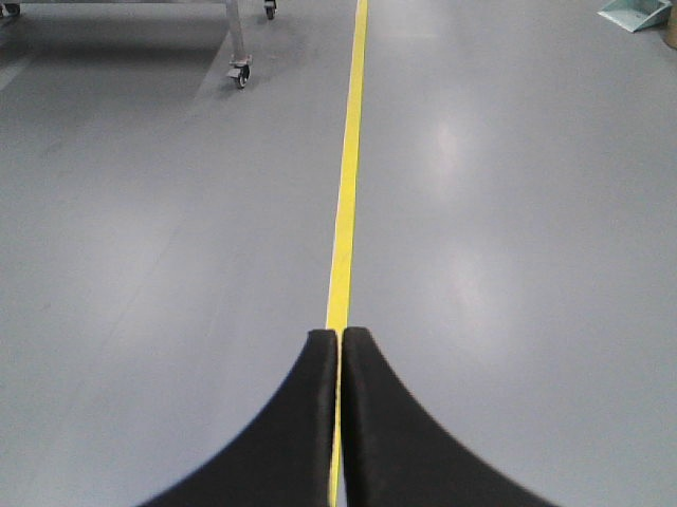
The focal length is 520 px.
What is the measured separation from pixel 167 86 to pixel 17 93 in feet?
2.082

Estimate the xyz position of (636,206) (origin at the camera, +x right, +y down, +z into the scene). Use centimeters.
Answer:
(93.8, -9.4, 165.7)

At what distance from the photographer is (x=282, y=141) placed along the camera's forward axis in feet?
6.383

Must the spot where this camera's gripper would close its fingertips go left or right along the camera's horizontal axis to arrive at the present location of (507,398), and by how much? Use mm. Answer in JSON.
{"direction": "right", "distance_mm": 383}

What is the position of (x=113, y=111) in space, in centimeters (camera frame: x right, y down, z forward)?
(-90.7, -50.7, 212.4)

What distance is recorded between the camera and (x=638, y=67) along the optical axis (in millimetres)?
2343

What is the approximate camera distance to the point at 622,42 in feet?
8.319

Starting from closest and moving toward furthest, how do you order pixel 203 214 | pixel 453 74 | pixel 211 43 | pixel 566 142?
pixel 203 214 < pixel 566 142 < pixel 453 74 < pixel 211 43

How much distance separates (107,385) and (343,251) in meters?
0.697

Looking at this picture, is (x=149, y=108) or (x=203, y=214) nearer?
(x=203, y=214)

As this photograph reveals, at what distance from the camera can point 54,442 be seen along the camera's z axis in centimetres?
113.0

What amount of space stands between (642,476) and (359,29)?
2.318 m

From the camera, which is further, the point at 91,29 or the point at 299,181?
the point at 91,29

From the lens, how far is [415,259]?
1503 millimetres

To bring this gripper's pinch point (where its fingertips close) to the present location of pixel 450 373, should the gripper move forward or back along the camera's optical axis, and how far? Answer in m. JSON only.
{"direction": "forward", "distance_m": 1.120}

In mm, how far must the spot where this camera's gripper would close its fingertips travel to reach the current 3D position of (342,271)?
1352

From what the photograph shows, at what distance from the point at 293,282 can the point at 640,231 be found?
3.431ft

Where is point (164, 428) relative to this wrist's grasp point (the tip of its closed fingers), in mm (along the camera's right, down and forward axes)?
(-380, 392, 1031)

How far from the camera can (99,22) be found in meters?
2.798

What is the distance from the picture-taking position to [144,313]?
1376mm

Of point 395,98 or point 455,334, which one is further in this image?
point 395,98

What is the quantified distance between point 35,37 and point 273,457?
3.198 m

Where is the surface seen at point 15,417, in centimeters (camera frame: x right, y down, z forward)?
(-71.9, 40.6, 117.1)

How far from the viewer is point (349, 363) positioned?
0.104 meters

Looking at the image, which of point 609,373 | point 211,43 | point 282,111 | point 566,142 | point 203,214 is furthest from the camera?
point 211,43

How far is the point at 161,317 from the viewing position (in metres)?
1.367

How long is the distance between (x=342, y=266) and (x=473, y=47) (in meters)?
1.565
